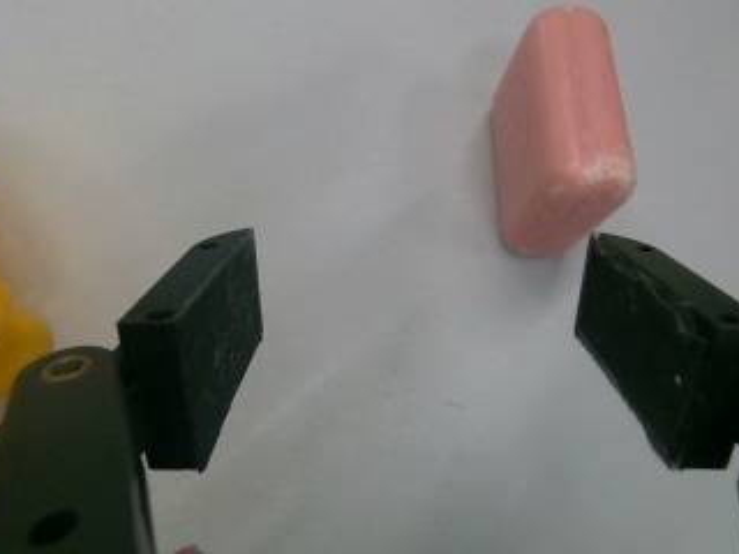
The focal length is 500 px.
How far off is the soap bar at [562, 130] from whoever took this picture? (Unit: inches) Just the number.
6.1
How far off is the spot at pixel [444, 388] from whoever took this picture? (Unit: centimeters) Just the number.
17.2
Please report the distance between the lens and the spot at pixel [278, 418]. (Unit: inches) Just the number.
6.5
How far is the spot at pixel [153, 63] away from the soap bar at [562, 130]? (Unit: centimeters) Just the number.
16.8
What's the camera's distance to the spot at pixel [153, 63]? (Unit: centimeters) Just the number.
21.3
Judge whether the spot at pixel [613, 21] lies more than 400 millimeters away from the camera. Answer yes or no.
No.
